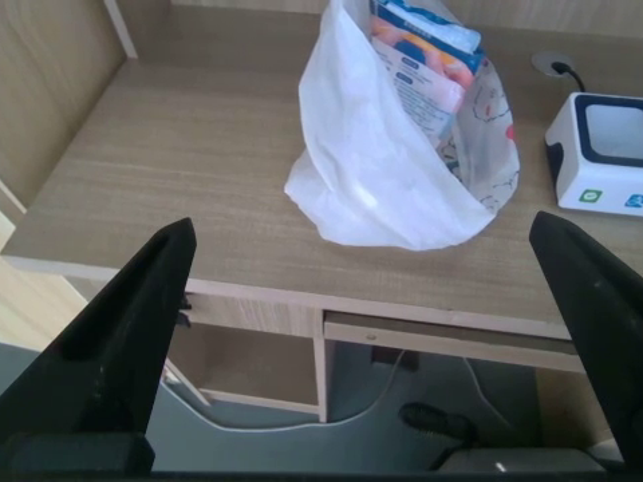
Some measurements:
(1) How far does the camera sit from pixel (438,269)?
Solution: 40.8 cm
(2) Which is further into the scene, pixel (569,414) or pixel (299,285)?
Solution: Pixel (569,414)
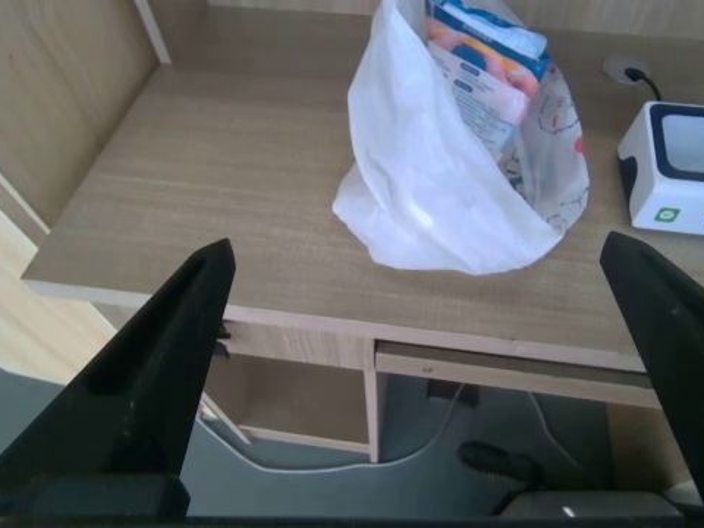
(3) How far does the camera sit from pixel (449,43)?
Solution: 42.6 cm
(4) Which is further into the scene, pixel (295,52) or pixel (121,288)?
Solution: Pixel (295,52)
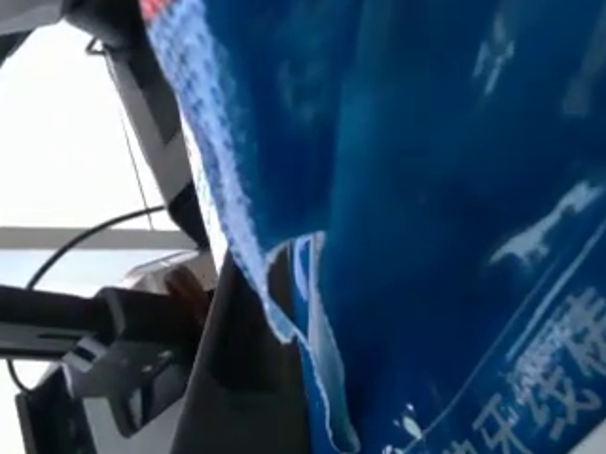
(5) How far does the camera sit from pixel (17,6)?
Solution: 60.8 cm
(6) Which is further into the scene, pixel (52,343) or pixel (99,21)?
Solution: Pixel (99,21)
